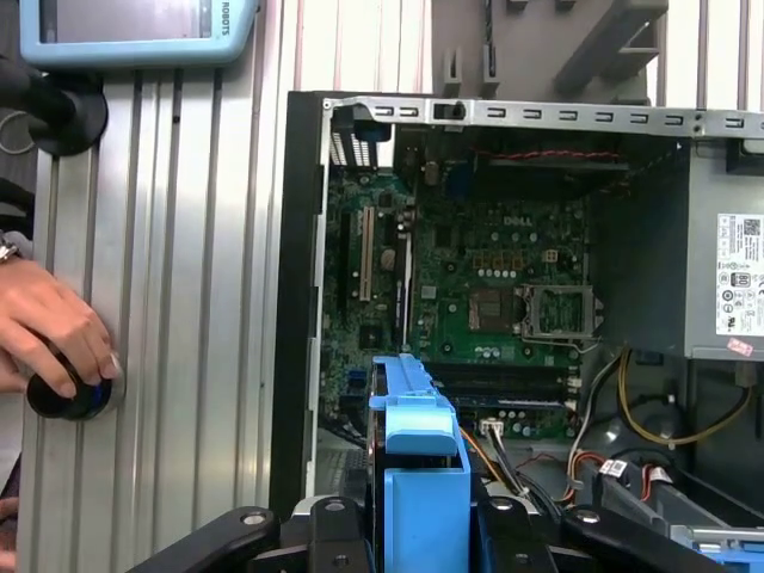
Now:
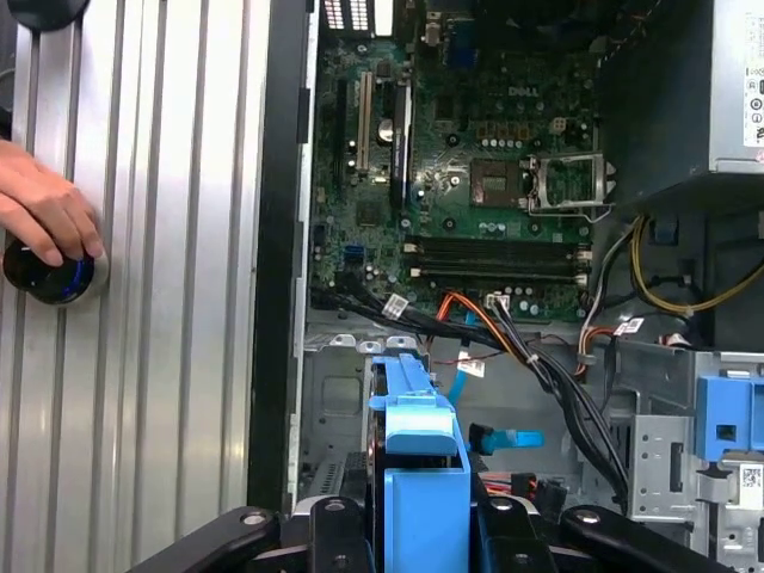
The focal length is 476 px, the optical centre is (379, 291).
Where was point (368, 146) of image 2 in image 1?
[371, 273]
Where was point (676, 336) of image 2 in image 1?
[658, 470]
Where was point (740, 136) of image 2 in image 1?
[713, 326]
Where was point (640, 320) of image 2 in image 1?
[623, 464]
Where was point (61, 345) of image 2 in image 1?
[80, 451]
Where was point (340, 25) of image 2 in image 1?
[343, 161]
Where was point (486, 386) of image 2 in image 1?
hidden
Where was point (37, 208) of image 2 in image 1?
[60, 341]
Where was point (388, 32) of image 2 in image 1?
[389, 165]
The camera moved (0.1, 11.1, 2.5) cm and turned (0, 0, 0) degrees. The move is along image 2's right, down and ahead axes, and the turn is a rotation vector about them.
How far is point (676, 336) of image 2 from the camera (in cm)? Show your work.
Same point in image 1: (658, 470)
Lens distortion: small
With the camera's turn undone = (658, 470) rotated by (0, 0, 0) degrees = (658, 470)
Parallax in y = 470 − 336 = 134 px
Pixels from centre = 470 − 291 = 179 px
Depth = (focal length × move down − pixels from centre × move ahead) ÷ parallax = (476 × 11.1 − 179 × 2.5) ÷ 134 = (5283.6 − 447.5) ÷ 134 = 4836.1 ÷ 134 = 36.1 cm
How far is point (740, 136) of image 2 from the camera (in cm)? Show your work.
Same point in image 1: (713, 326)
Lens distortion: small
With the camera's turn undone = (713, 326) rotated by (0, 0, 0) degrees = (713, 326)
Parallax in y = 326 − 136 = 190 px
Pixels from centre = 326 − 291 = 35 px
Depth = (focal length × move down − pixels from centre × move ahead) ÷ parallax = (476 × 11.1 − 35 × 2.5) ÷ 190 = (5283.6 − 87.5) ÷ 190 = 5196.1 ÷ 190 = 27.3 cm
